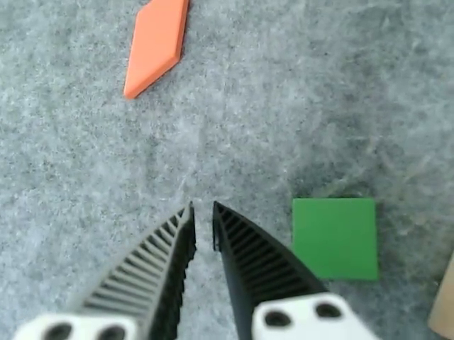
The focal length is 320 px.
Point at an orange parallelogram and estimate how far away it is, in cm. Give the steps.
Pixel: (155, 42)
Edges: (131, 44), (181, 53)
Span in the image = √((181 - 131)² + (53 - 44)²) = 51 px
Real span ≈ 2.7 cm
Depth = focal length × real span / span in the image = 320 × 2.7 / 51 = 16.9 cm
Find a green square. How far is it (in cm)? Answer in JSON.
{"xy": [335, 237], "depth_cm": 13.8}
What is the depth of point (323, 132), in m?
0.155
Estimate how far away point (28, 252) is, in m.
0.180
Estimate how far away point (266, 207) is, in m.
0.157
